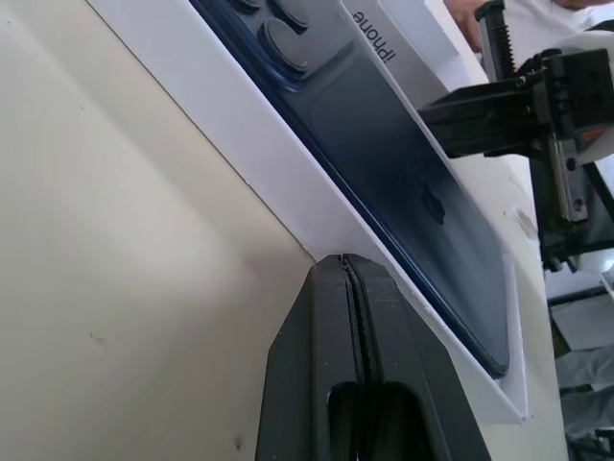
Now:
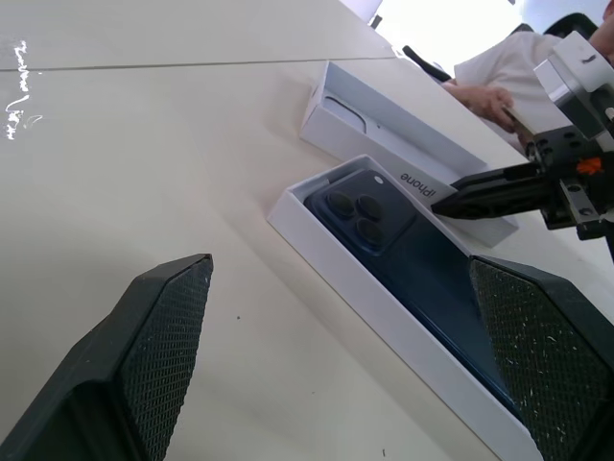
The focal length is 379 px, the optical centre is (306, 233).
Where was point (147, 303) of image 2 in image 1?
on the gripper
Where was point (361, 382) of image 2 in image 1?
[241, 288]
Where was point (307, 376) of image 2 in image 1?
[143, 275]
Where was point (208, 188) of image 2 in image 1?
out of view
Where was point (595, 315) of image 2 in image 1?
on the gripper
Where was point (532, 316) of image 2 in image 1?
on the gripper
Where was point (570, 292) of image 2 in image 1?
on the gripper
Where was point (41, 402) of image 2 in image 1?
on the gripper
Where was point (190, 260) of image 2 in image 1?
on the gripper
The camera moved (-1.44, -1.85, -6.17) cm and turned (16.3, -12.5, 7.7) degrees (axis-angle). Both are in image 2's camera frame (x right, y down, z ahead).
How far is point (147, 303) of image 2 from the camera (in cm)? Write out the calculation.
In image 1: it moves with the camera, so can't triangulate
Estimated depth ≈ 6.7 cm
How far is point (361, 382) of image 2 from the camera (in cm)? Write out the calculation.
In image 1: (241, 288)
Lens distortion: small
With the camera's turn undone = (241, 288) rotated by (-16.3, 12.5, -7.7) degrees = (339, 408)
Disparity in y = 408 - 382 = 26 px
Pixels from centre = 408 - 233 = 175 px
Depth = (focal length * move down - pixels from centre * move ahead) / disparity = (379 * (-1.85) - 175 * (-6.17)) / 26 = (-701.15 - (-1079.75)) / 26 = 378.6 / 26 = 14.6 cm
